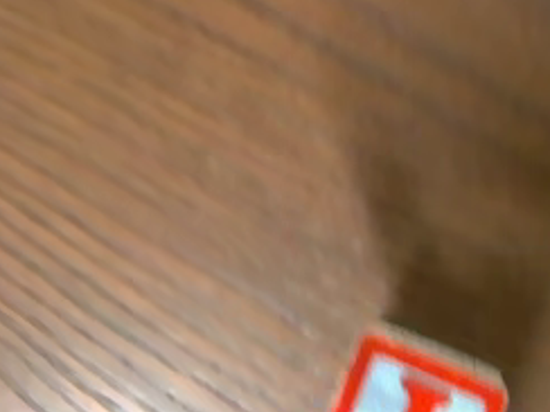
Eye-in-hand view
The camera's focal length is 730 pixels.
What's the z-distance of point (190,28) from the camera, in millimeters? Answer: Approximately 193 mm
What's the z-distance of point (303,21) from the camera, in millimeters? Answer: Approximately 186 mm
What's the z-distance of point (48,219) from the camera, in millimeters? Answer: Approximately 197 mm
